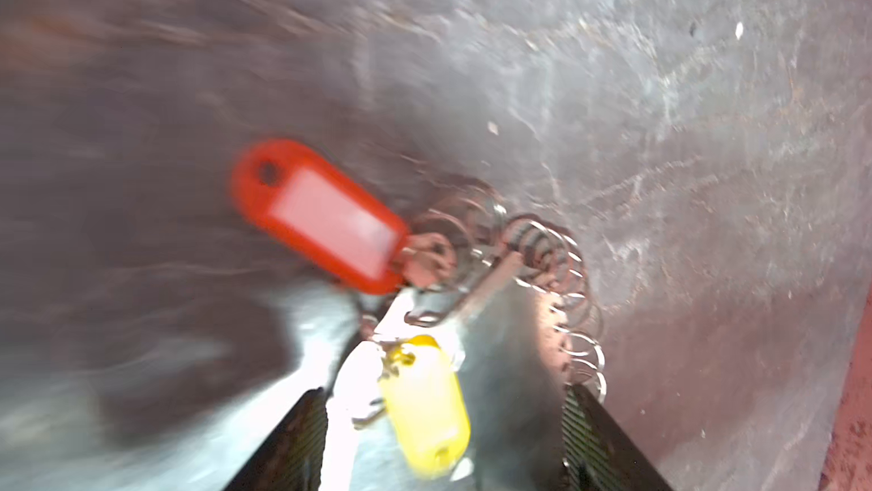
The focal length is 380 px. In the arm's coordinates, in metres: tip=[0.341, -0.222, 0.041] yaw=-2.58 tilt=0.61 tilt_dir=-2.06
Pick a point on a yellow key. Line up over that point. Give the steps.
Yellow key: pixel (420, 386)
Spot straight below the gripper: (398, 358)
Error right in the picture ≈ 0.007 m
Error up in the picture ≈ -0.010 m
Picture right, in the arm's axes = (cos(yaw), sin(yaw)) = (cos(-2.58), sin(-2.58)) = (-0.846, -0.533)
Picture up, in the arm's axes = (-sin(yaw), cos(yaw)) = (0.533, -0.846)
Move = error right × picture right + error up × picture up = 0.007 × (-0.846, -0.533) + (-0.010) × (0.533, -0.846) = (-0.011, 0.005) m
New position = tip + move = (0.341, -0.222) + (-0.011, 0.005) = (0.330, -0.217) m
Distance to move = √((-0.011)² + 0.005²) = 0.012 m
Lined up to begin with (within 0.02 m)? 0.012 < 0.02, so yes
